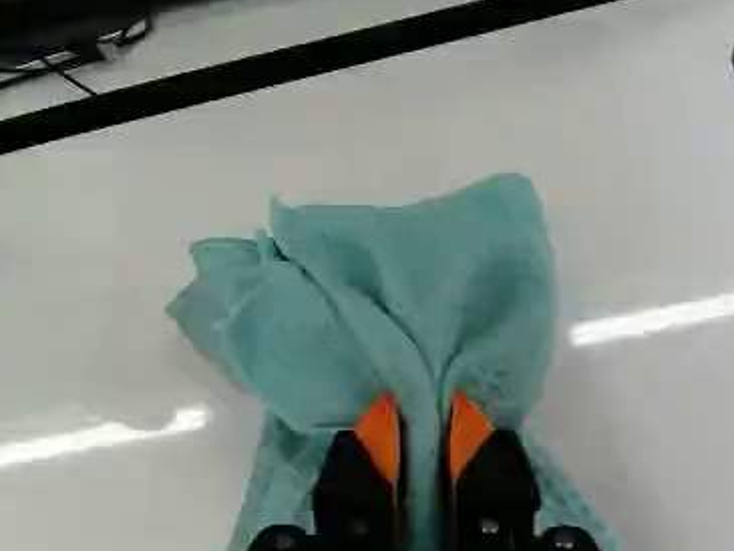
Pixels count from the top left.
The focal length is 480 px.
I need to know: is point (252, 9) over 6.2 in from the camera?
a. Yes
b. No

a

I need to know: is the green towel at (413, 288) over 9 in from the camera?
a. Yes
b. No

b

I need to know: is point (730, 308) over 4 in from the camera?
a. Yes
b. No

a

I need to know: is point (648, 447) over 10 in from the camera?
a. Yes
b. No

b

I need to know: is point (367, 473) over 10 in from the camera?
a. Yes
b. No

b

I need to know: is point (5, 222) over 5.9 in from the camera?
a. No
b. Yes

b

